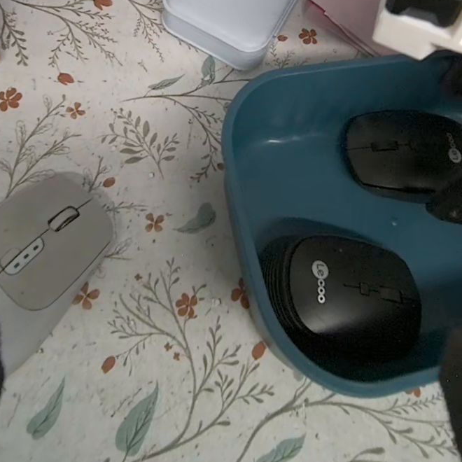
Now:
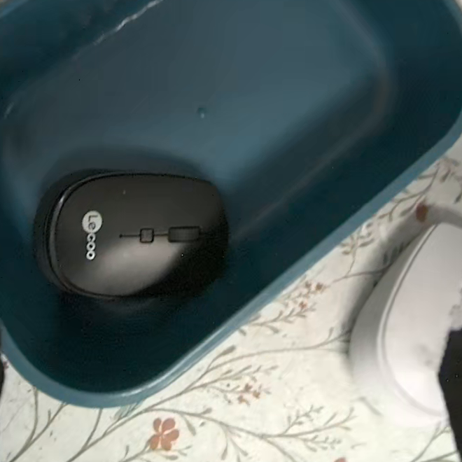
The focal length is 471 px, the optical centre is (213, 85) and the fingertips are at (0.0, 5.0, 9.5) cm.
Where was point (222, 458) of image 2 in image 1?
out of view
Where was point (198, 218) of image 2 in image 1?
[403, 289]
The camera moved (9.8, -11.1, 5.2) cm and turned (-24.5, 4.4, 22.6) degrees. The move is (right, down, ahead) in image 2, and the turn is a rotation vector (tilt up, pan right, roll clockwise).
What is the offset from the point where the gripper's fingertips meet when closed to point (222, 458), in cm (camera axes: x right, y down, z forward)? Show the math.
In image 1: out of view, so can't triangulate
Estimated depth: about 23.9 cm
Right of the camera: about 0.4 cm
Down from the camera: about 17.8 cm
Offset = (right, down, depth) - fingertips = (0.4, 17.8, 23.9) - (0.0, 5.0, 9.5) = (0.4, 12.8, 14.4) cm
Between the fingers? no
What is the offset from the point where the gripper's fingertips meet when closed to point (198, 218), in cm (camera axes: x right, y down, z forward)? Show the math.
In image 1: (403, 289)
Lens distortion: small
With the camera's turn undone = (403, 289) rotated by (24.5, -4.4, -22.6) degrees = (374, 5)
Parallax in y = 5 - 218 = -213 px
Pixels from centre = 5 - 85 = -80 px
Depth = (focal length * move down - pixels from centre * move ahead) / parallax = (471 * (-11.1) - (-80) * 5.2) / (-213) = (-5228.1 - (-416)) / (-213) = -4812.1 / (-213) = 22.6 cm
Right of the camera: about -0.7 cm
Down from the camera: about 6.0 cm
Offset = (right, down, depth) - fingertips = (-0.7, 6.0, 22.6) - (0.0, 5.0, 9.5) = (-0.7, 1.0, 13.1) cm
Between the fingers? no
